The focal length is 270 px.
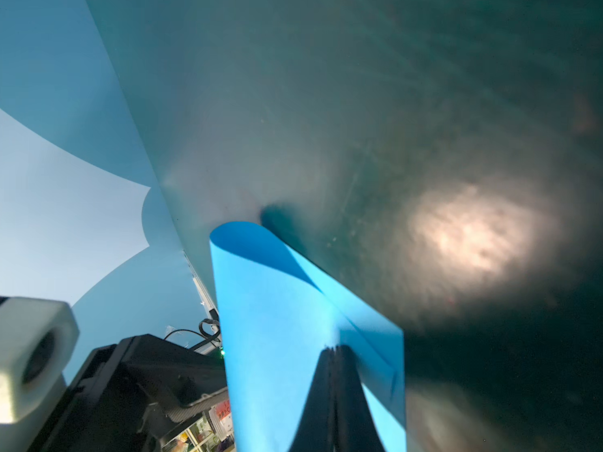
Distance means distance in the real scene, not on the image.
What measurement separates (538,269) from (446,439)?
0.053 meters

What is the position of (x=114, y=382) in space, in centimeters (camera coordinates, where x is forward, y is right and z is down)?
(17.2, -10.4, 8.2)

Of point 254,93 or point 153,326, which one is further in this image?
point 153,326

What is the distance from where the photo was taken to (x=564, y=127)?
0.082 ft

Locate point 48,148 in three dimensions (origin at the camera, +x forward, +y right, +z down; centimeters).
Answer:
(50.8, -42.8, -12.5)

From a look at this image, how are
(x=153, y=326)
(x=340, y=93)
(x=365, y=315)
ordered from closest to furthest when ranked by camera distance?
(x=340, y=93), (x=365, y=315), (x=153, y=326)

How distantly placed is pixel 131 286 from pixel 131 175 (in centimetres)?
24.3

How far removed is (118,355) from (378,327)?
177 mm

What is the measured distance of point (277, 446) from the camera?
148 mm

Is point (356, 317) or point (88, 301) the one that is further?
point (88, 301)

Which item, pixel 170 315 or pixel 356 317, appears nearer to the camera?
pixel 356 317

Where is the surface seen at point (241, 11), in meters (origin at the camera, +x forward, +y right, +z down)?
(0.066, -0.015, -0.050)

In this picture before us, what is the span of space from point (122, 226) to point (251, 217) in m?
0.592

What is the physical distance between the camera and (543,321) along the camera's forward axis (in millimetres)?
35

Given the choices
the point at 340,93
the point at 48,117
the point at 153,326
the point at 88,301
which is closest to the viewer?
the point at 340,93

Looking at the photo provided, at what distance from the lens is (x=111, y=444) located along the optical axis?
0.166 meters

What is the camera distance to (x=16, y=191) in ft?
1.683

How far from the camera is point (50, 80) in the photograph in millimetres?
476

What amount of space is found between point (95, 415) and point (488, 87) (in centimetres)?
20.9

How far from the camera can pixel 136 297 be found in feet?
2.247

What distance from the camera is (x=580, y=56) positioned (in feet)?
0.072

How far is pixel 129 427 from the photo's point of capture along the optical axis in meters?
0.180

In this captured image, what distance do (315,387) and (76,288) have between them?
70.9 cm
